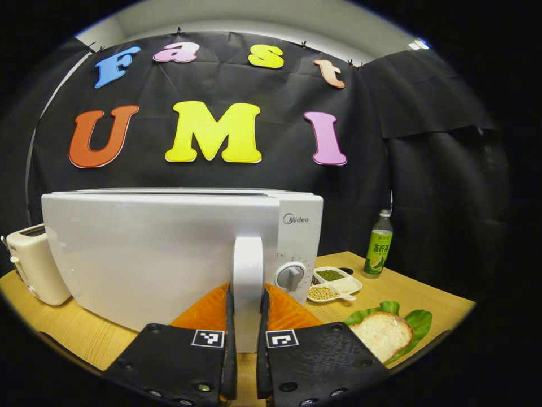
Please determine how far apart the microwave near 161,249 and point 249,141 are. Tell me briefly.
Best guess: 58.6 cm.
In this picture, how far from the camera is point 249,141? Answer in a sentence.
I'd say 61.9 cm.
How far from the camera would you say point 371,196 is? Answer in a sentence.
I'd estimate 77.0 cm.
